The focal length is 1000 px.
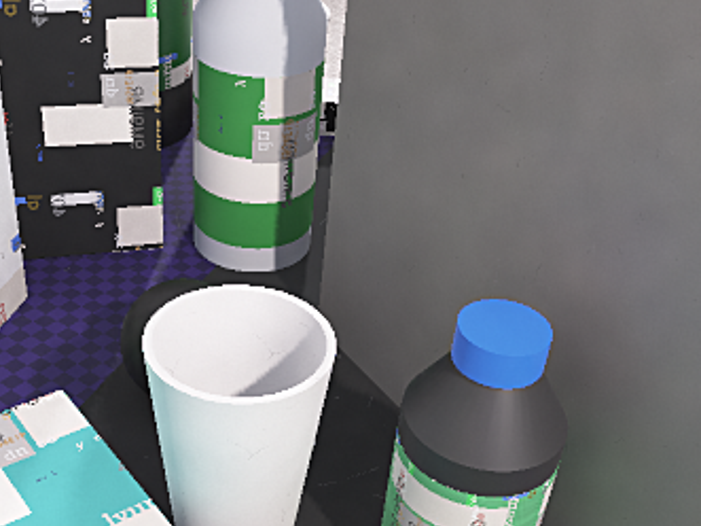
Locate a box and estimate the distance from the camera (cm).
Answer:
(73, 62), 48.8 cm

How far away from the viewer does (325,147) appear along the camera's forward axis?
2.238 ft

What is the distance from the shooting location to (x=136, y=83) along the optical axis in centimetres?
50.4

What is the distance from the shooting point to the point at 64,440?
380mm

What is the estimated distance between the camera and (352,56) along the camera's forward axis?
42.5 cm

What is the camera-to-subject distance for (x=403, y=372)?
451 mm

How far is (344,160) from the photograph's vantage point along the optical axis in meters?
0.45

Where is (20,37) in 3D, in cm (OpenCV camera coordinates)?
(-15.6, -10.6, 47.4)

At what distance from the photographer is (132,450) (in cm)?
42.1

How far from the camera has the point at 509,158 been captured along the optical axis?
36.0cm

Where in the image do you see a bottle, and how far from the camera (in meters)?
(257, 90), 0.488 meters
